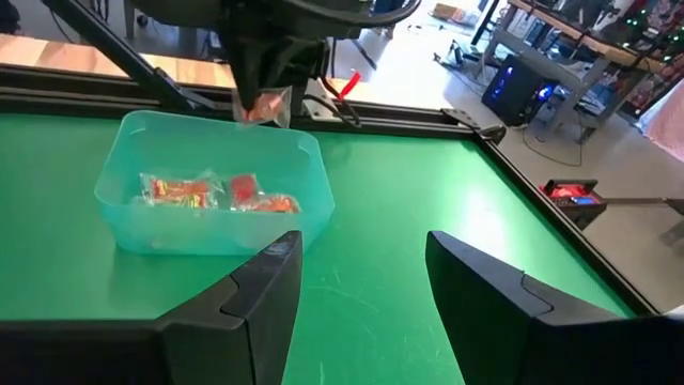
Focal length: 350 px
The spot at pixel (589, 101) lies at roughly 127.5 in from the camera.
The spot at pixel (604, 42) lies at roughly 100.8 in from the camera.
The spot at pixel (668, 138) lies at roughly 134.6 in from the camera.
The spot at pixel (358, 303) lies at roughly 12.6 in from the camera.
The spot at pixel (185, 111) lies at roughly 16.6 in from the camera.
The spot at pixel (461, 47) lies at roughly 147.4 in from the camera.
